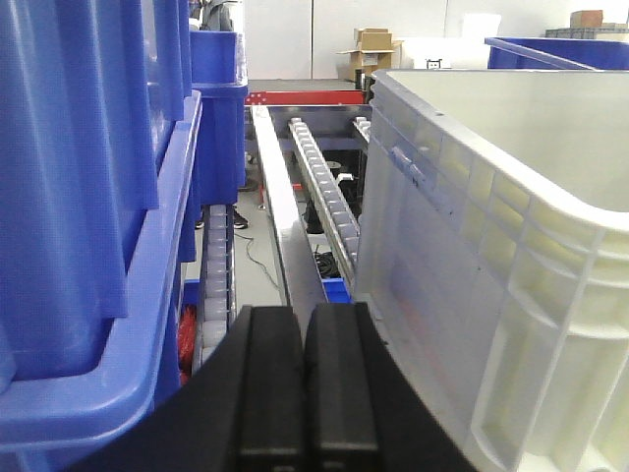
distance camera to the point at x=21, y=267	0.162 m
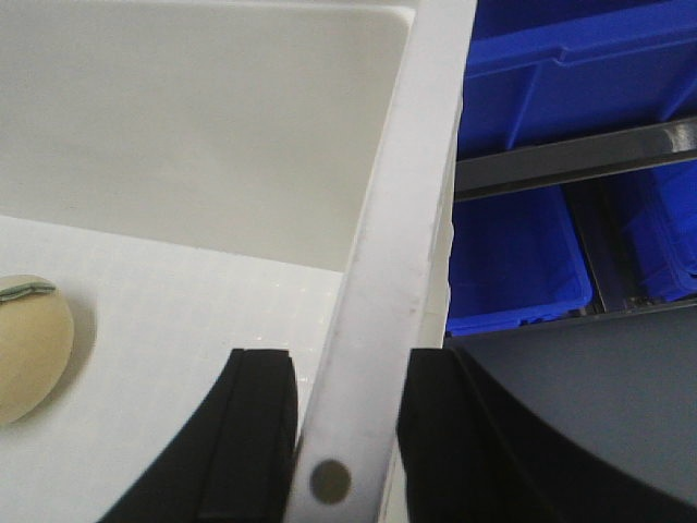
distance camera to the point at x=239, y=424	0.083 m
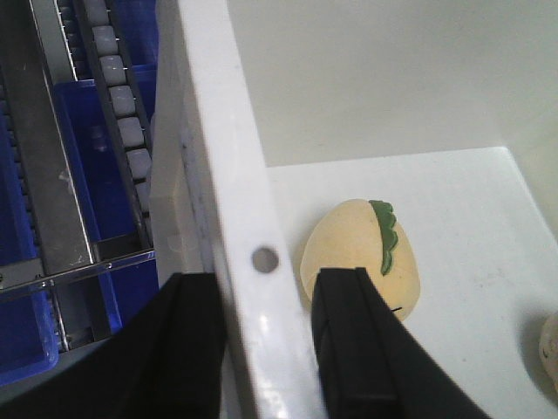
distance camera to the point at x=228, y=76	0.108 m
